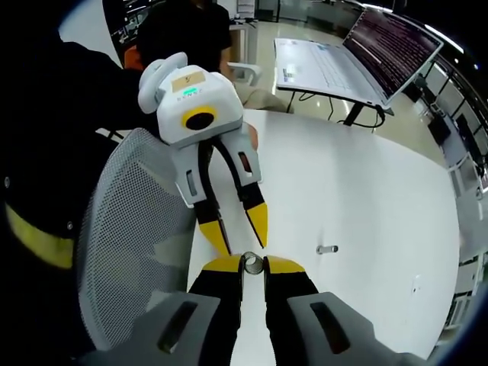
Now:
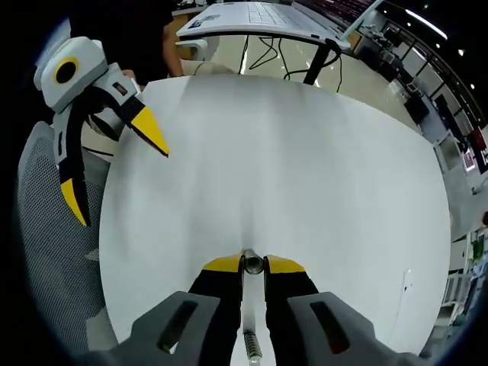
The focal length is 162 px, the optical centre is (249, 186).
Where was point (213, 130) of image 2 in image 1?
[296, 165]
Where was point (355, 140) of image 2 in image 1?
[385, 176]
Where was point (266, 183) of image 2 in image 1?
[331, 206]
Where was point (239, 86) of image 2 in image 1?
[308, 128]
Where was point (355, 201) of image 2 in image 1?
[382, 221]
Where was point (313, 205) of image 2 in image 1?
[357, 222]
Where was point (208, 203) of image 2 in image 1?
[296, 217]
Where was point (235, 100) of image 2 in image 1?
[307, 141]
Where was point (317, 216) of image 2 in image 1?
[359, 229]
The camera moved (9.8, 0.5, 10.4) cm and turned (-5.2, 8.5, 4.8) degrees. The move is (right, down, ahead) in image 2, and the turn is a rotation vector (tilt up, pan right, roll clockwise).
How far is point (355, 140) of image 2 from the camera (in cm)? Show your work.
Same point in image 1: (385, 176)
Lens distortion: too large to triangulate
Depth by eye ≈ 26.8 cm
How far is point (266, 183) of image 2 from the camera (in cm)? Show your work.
Same point in image 1: (331, 206)
Lens distortion: too large to triangulate
Depth by eye ≈ 21.4 cm
